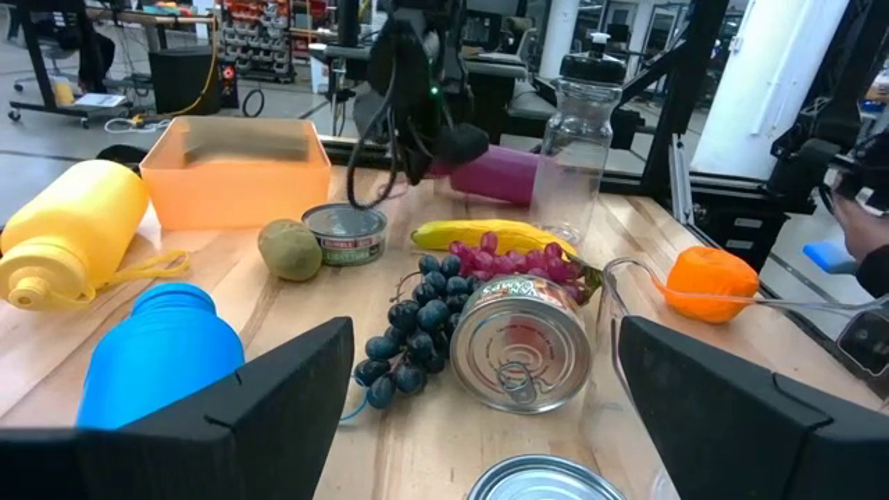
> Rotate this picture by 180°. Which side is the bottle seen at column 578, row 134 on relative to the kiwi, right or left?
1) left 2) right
1
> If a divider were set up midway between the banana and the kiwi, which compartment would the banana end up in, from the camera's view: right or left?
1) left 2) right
2
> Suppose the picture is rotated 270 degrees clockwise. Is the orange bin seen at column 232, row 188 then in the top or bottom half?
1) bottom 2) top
1
